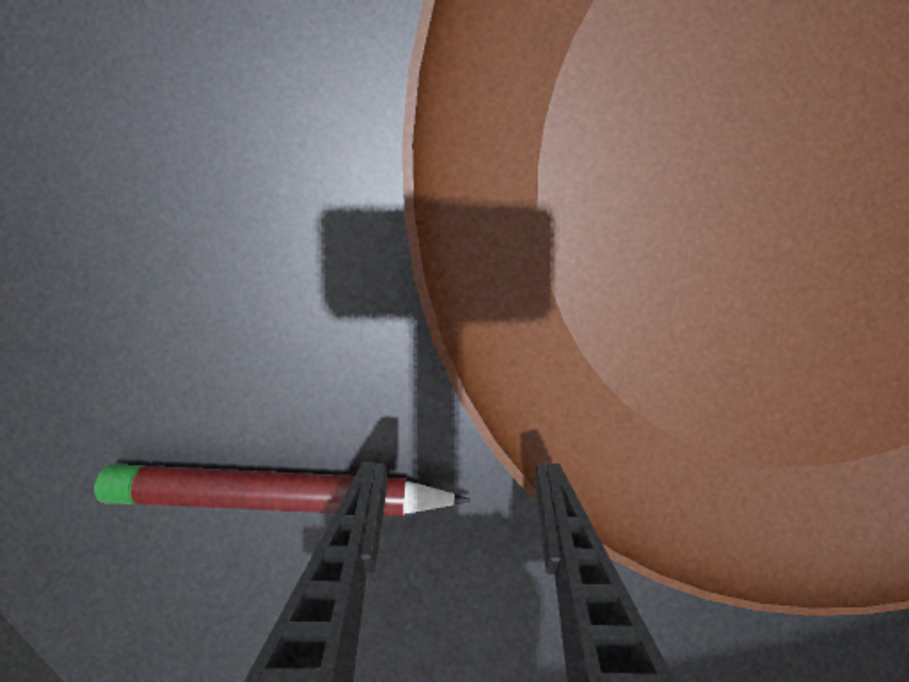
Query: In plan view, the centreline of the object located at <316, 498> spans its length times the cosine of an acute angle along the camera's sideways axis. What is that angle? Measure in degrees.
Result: Approximately 3 degrees.
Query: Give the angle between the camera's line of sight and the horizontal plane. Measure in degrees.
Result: Approximately 78 degrees.
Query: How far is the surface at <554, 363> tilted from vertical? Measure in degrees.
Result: Approximately 70 degrees.
